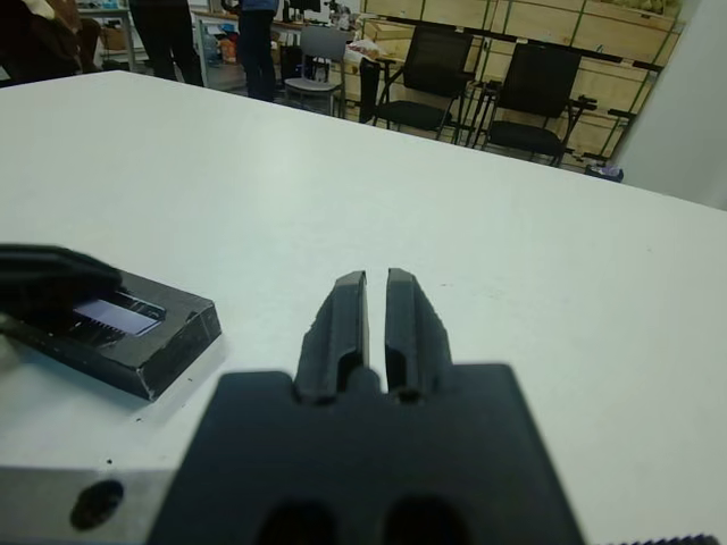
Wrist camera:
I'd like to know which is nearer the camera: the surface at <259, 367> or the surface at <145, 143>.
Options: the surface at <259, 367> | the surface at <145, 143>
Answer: the surface at <259, 367>
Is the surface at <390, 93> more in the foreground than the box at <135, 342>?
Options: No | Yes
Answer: No
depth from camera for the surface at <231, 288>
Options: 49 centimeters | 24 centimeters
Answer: 24 centimeters
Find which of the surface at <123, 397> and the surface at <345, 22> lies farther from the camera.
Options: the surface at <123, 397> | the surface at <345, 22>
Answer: the surface at <345, 22>
